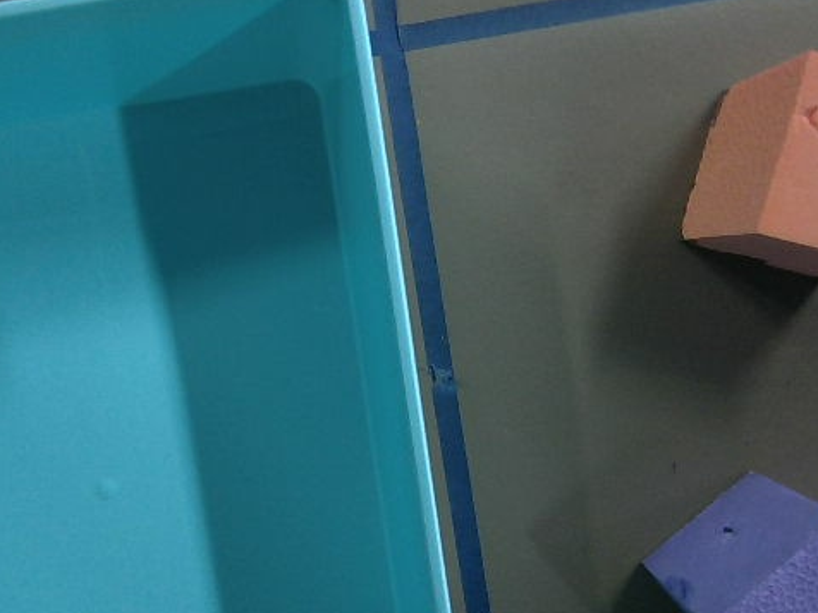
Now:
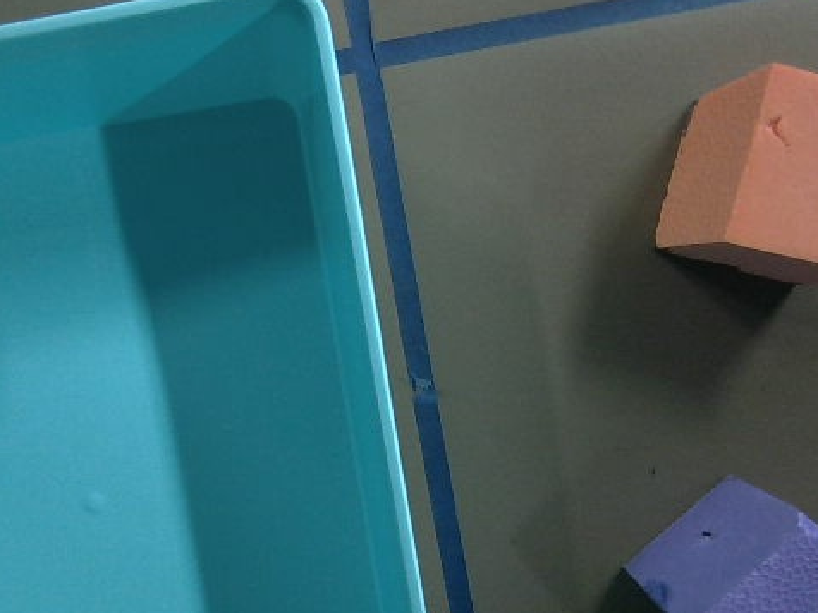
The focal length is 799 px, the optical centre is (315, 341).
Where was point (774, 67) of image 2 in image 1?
[811, 56]
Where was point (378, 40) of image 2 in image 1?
[403, 23]
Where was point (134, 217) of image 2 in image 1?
[152, 200]
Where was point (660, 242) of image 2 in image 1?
[687, 234]
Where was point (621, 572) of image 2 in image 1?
[639, 568]
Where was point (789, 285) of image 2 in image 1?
[817, 280]
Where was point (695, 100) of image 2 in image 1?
[725, 89]
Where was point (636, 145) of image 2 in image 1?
[665, 134]
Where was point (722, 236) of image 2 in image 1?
[754, 227]
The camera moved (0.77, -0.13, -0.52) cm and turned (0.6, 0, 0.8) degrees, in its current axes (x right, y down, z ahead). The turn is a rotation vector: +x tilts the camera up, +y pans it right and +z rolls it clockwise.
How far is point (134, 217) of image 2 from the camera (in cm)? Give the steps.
Same point in image 1: (152, 200)
Lens distortion: small
Without the rotation = (152, 200) rotated by (-0.6, 0, -0.8) degrees = (150, 211)
Parallax in x = 150 - 134 = 16 px
Pixels from centre = 150 - 315 = -165 px
Depth = (focal length * move right - pixels from centre * move ahead) / parallax = (799 * 0.77 - (-165) * (-0.52)) / 16 = (615.23 - 85.8) / 16 = 529.43 / 16 = 33.1 cm
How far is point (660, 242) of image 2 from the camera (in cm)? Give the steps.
Same point in image 1: (687, 234)
Lens distortion: small
Without the rotation = (687, 234) rotated by (-0.6, 0, -0.8) degrees = (685, 237)
Parallax in x = 685 - 660 = 25 px
Pixels from centre = 685 - 315 = 370 px
Depth = (focal length * move right - pixels from centre * move ahead) / parallax = (799 * 0.77 - 370 * (-0.52)) / 25 = (615.23 - (-192.4)) / 25 = 807.63 / 25 = 32.3 cm
